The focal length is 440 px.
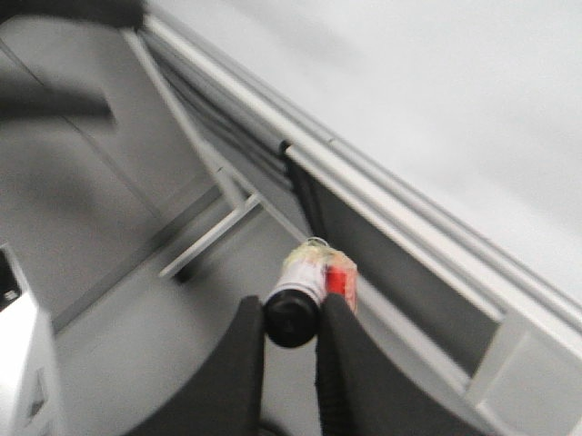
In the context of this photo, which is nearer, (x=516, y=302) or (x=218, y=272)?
(x=516, y=302)

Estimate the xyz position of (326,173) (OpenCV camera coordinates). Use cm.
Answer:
(3.6, -3.9, 49.4)

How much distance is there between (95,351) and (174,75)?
919 millimetres

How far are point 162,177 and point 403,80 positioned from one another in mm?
1068

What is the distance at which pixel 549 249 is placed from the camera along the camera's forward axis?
0.848ft

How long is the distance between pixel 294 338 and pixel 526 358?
373 mm

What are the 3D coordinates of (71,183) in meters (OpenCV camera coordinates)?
(-0.531, -0.059, 1.066)

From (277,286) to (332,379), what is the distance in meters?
0.035

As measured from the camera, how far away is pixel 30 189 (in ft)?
3.293

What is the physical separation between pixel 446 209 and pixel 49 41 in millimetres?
835

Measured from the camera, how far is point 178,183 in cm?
128.4

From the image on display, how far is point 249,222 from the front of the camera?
55.18 inches

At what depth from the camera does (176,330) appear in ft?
4.155

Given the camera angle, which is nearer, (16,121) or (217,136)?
(16,121)

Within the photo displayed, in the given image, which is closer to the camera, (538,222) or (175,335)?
(538,222)

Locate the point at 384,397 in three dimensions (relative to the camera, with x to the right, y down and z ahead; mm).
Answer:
(14, 30, 70)

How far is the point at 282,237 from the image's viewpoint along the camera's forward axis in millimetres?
1351

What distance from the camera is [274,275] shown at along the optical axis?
1290 millimetres

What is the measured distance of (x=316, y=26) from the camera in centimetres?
28.9

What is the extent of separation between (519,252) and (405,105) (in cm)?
11.9

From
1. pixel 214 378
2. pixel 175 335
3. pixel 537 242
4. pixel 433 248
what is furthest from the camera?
pixel 175 335

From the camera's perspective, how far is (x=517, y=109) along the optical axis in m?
0.205

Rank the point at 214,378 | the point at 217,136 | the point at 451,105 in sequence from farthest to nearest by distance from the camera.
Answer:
the point at 217,136 → the point at 451,105 → the point at 214,378
